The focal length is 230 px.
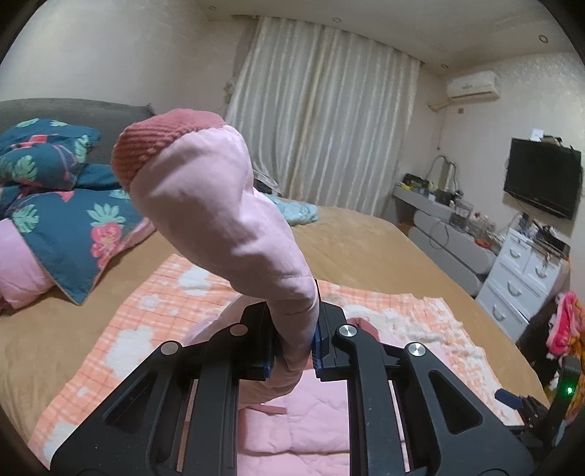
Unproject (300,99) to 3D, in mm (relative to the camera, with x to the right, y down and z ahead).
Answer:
(100, -1575, 2320)

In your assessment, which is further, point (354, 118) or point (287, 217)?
point (354, 118)

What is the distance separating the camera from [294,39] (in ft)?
6.60

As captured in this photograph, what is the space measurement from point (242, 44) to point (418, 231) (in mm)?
3122

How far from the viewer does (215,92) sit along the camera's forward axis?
7.642ft

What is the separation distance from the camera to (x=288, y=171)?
2.64m

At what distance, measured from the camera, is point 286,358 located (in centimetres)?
8.1

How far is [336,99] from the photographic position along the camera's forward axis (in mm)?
2332

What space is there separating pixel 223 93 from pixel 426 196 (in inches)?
112.65

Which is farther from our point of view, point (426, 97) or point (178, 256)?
point (426, 97)

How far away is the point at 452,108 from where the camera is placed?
2.05m

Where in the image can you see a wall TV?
(541, 175)

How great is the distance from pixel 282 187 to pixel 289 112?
3.003 ft

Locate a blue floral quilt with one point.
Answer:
(66, 205)

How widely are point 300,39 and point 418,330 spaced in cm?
305.5

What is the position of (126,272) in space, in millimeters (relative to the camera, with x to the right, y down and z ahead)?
(-487, 114, 524)

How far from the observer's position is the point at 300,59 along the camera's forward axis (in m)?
2.13

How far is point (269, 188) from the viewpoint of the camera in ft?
8.14

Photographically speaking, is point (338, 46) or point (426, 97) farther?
point (426, 97)
